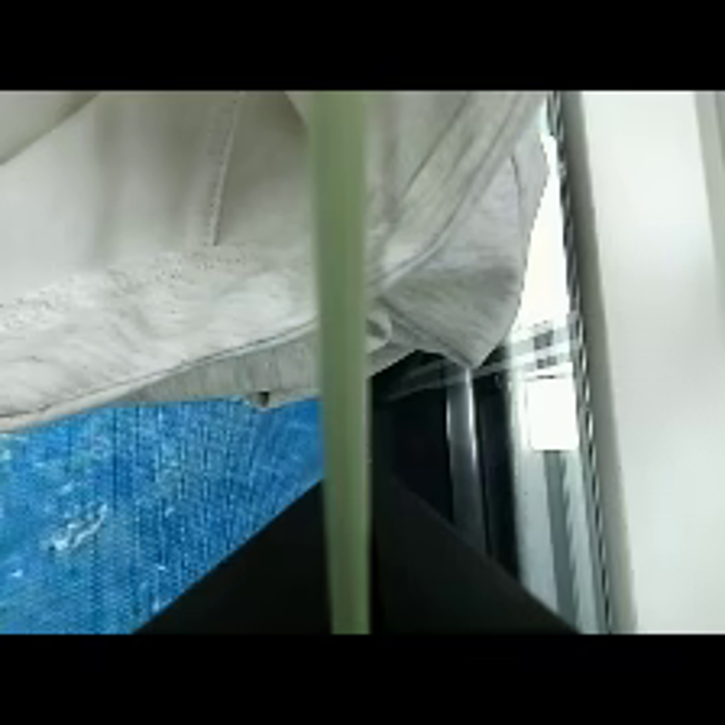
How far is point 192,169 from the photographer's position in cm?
19.7

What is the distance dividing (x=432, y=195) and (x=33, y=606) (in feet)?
0.594

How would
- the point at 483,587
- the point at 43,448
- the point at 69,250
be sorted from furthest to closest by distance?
the point at 43,448
the point at 69,250
the point at 483,587

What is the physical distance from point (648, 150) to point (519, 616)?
1.063ft

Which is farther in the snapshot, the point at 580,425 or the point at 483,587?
the point at 580,425

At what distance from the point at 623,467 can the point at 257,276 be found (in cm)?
19.3

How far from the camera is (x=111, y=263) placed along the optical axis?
187 mm

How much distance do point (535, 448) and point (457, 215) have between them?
143 mm

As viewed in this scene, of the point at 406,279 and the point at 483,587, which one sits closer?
the point at 483,587

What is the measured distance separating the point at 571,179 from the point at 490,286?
0.395 feet

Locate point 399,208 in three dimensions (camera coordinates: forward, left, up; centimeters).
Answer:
(19.1, -1.5, 4.1)

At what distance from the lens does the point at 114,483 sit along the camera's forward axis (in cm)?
26.4

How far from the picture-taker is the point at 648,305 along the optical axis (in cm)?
33.0

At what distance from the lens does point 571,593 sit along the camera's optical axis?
0.303 m

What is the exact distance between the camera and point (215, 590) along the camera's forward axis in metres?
0.068

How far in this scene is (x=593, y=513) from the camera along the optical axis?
310mm

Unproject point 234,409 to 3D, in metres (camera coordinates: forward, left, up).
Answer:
(0.276, 0.037, -0.012)

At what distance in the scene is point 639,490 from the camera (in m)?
0.316

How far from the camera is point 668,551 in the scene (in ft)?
1.038

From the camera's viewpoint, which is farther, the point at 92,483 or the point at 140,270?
the point at 92,483

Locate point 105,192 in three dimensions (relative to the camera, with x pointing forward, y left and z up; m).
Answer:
(0.193, 0.058, 0.045)

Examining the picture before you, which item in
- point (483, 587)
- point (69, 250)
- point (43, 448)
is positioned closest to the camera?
point (483, 587)

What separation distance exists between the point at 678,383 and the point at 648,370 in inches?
0.59
